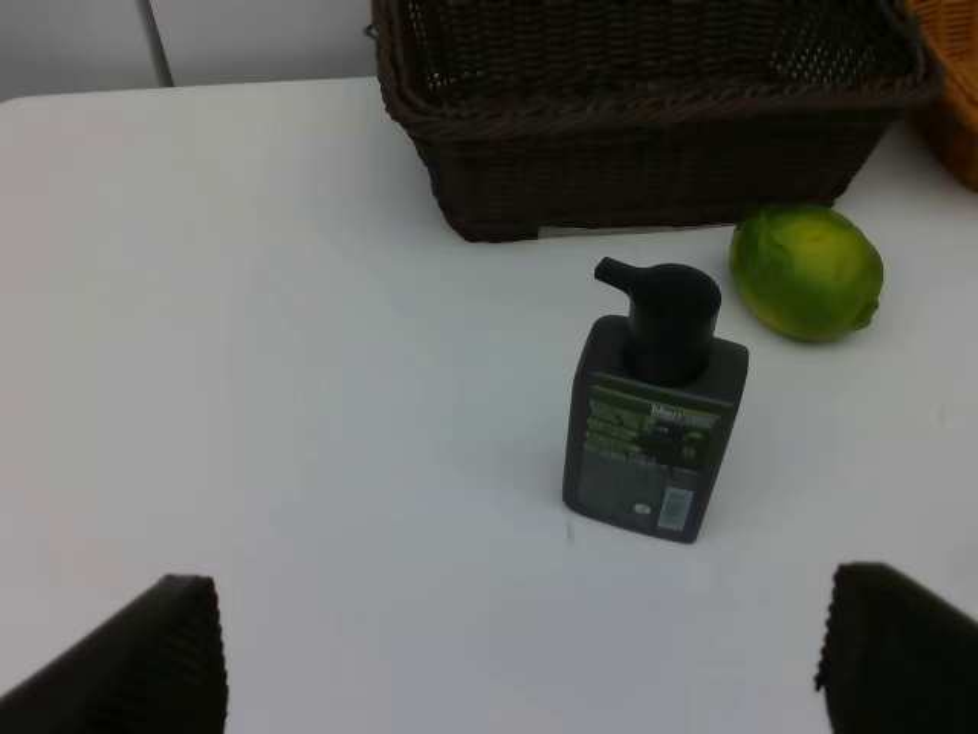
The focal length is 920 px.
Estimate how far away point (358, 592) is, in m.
0.397
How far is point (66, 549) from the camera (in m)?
0.408
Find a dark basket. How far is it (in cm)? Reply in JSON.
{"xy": [642, 170], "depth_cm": 50.1}
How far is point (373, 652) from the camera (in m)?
0.380
